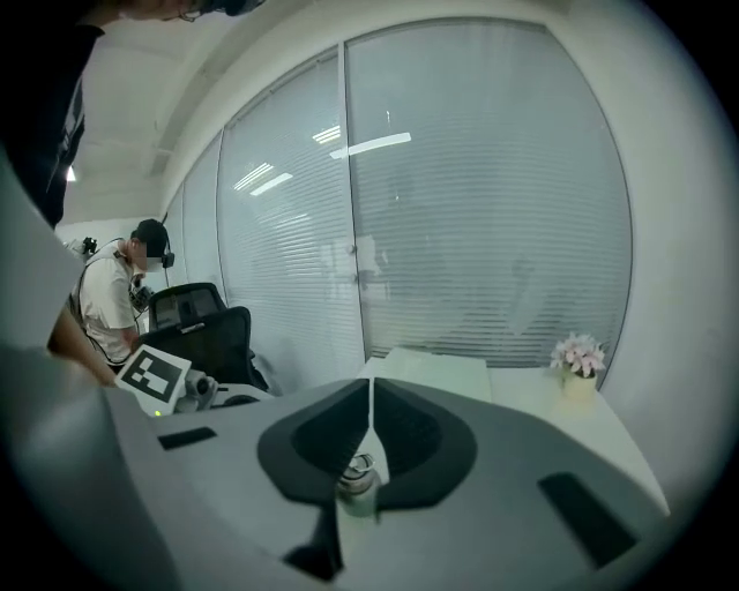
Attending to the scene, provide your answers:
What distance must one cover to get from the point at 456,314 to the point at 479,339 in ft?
0.40

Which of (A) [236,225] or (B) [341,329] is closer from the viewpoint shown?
(B) [341,329]

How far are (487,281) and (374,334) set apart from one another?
43.8 centimetres

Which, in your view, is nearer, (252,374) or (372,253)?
(372,253)

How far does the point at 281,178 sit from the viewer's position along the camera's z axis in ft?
2.22

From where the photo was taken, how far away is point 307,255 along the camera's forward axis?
27.91 inches

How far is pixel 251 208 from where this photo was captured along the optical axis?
790 millimetres

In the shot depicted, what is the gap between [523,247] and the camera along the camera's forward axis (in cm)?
40.9

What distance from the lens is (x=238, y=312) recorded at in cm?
64.5

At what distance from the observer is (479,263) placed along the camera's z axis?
0.47 meters

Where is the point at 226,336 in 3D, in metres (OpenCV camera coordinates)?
(-0.612, 0.181, 0.610)

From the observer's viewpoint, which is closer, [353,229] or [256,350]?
[353,229]

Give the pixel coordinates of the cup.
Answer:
(359,478)

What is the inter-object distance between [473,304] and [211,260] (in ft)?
5.47

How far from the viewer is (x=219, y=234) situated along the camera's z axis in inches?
37.84

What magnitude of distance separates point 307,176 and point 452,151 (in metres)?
0.56

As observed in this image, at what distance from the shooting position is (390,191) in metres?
0.53

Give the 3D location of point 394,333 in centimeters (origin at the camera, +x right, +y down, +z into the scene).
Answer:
(8.9, 14.4, 63.2)
